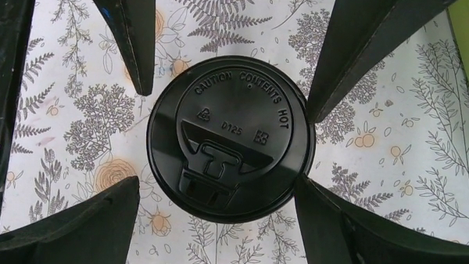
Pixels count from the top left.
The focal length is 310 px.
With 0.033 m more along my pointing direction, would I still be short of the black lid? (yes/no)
no
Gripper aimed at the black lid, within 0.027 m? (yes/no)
yes
